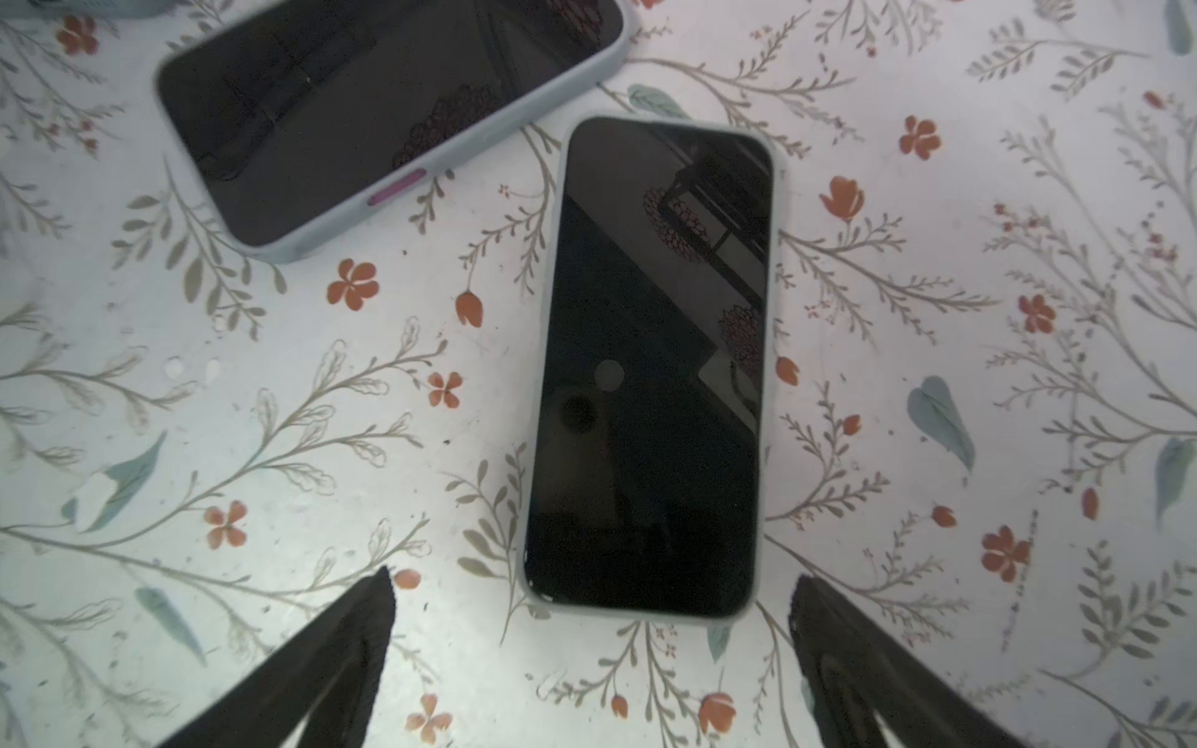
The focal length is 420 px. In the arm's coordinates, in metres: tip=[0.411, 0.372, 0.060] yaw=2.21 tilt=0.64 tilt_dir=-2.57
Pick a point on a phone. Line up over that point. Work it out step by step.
Phone: at (642, 518)
Where the gripper would land: (585, 560)
Offset right in the image: about 0.018 m
Offset up in the image: about 0.012 m
Image right, in the arm's axes = (cos(yaw), sin(yaw)) = (cos(2.21), sin(2.21)) = (-0.597, 0.803)
Image up, in the arm's axes = (-sin(yaw), cos(yaw)) = (-0.803, -0.597)
Move = offset right * image right + offset up * image up = 0.018 * (-0.597, 0.803) + 0.012 * (-0.803, -0.597) = (-0.020, 0.007) m
Goal = tip + move = (0.411, 0.372) + (-0.020, 0.007) = (0.391, 0.379) m
Distance to move = sqrt((-0.020)^2 + 0.007^2) = 0.021 m
Already lined up (within 0.02 m)? 0.021 >= 0.02, so no
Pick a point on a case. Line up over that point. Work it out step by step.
Case: at (580, 79)
Where the gripper would land: (585, 560)
Offset right in the image: about -0.002 m
Offset up in the image: about 0.150 m
Image right, in the arm's axes = (cos(yaw), sin(yaw)) = (cos(2.21), sin(2.21)) = (-0.597, 0.803)
Image up, in the arm's axes = (-sin(yaw), cos(yaw)) = (-0.803, -0.597)
Move = offset right * image right + offset up * image up = -0.002 * (-0.597, 0.803) + 0.150 * (-0.803, -0.597) = (-0.119, -0.091) m
Goal = tip + move = (0.411, 0.372) + (-0.119, -0.091) = (0.292, 0.281) m
Distance to move = sqrt((-0.119)^2 + (-0.091)^2) = 0.150 m
Already lined up (within 0.02 m)? 0.150 >= 0.02, so no
